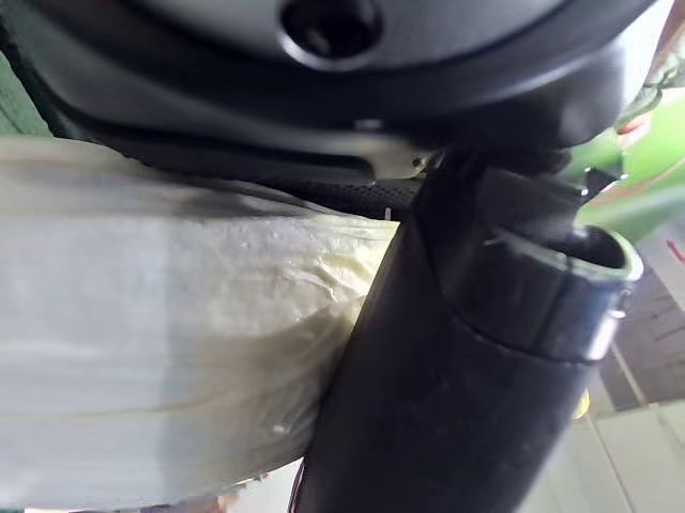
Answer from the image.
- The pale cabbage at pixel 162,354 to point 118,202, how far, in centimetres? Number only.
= 3.3
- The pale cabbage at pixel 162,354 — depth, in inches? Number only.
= 2.6
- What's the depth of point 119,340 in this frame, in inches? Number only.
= 2.6
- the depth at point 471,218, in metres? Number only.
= 0.048
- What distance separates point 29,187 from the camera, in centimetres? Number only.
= 6.4
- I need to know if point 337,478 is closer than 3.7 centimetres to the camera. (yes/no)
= No
